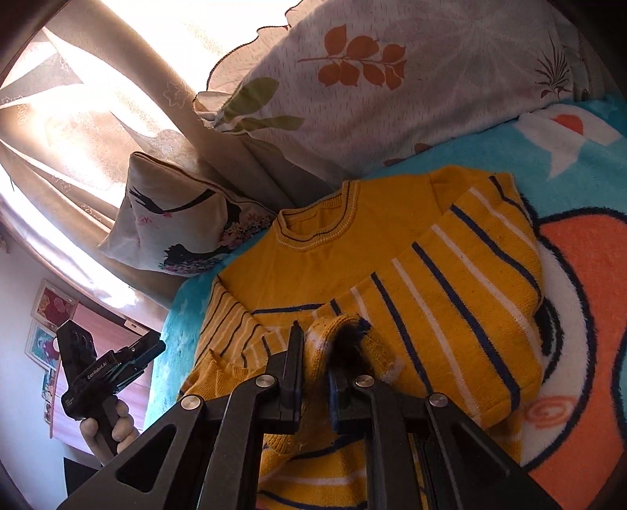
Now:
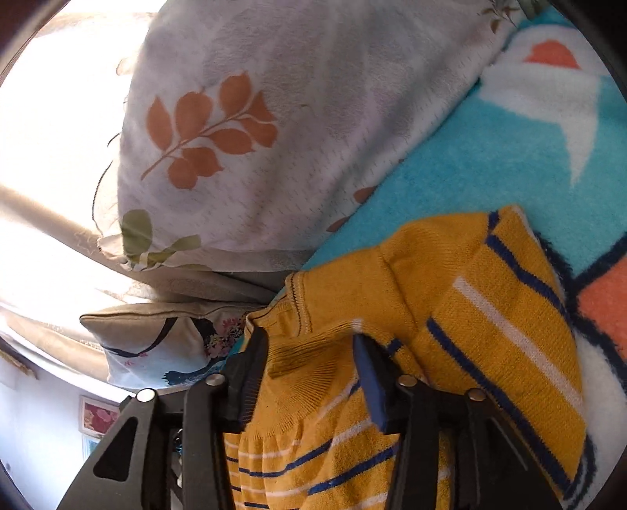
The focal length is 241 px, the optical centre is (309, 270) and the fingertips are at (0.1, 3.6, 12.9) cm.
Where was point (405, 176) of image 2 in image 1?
[453, 147]
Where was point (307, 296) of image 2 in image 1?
[359, 194]
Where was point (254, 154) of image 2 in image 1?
[380, 88]
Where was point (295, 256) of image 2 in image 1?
[342, 176]
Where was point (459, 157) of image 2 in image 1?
[488, 148]
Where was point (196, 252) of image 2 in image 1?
[280, 135]
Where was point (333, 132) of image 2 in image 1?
[425, 101]
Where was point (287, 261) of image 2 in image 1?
[336, 176]
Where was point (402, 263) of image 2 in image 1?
[440, 185]
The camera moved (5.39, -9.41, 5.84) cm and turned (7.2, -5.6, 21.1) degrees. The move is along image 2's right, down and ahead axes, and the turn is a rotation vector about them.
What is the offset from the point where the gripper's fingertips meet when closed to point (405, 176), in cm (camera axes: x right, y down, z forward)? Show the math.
Match in image 1: (453, 147)
Lens distortion: too large to triangulate
Estimated depth ≈ 14.7 cm
Right of the camera ≈ 6.6 cm
Down from the camera ≈ -6.4 cm
Offset = (right, down, depth) − fingertips = (6.6, -6.4, 14.7) − (0.1, 3.6, 12.9) = (6.5, -10.0, 1.8) cm
Would the fingertips close on that exact spot? no
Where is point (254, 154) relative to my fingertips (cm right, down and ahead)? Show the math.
Match in image 1: (380, 88)
Lens distortion: large, but it mostly cancels out here
Corrected for the turn = (380, 88) rotated by (-7.2, 5.6, -21.1) degrees = (337, 112)
Parallax in x = 337 − 254 = 83 px
Pixels from centre = 337 − 309 = 28 px
Depth = (focal length × move right − pixels from centre × move ahead) ÷ parallax = (241 × 5.39 − 28 × 5.84) ÷ 83 = (1298.99 − 163.52) ÷ 83 = 1135.47 ÷ 83 = 13.7 cm
Right of the camera ≈ -3.5 cm
Down from the camera ≈ -7.3 cm
Offset = (right, down, depth) − fingertips = (-3.5, -7.3, 13.7) − (0.1, 3.6, 12.9) = (-3.6, -10.9, 0.8) cm
Would the fingertips close on that exact spot? no
